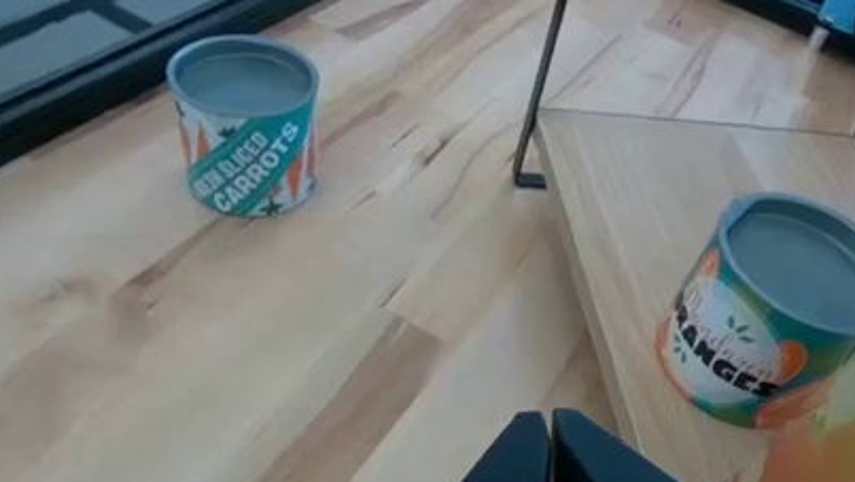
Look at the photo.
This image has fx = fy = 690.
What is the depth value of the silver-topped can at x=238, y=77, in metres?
0.314 metres
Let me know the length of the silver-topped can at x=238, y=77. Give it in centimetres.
8.4 centimetres
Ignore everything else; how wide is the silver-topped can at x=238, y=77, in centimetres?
5.7 centimetres
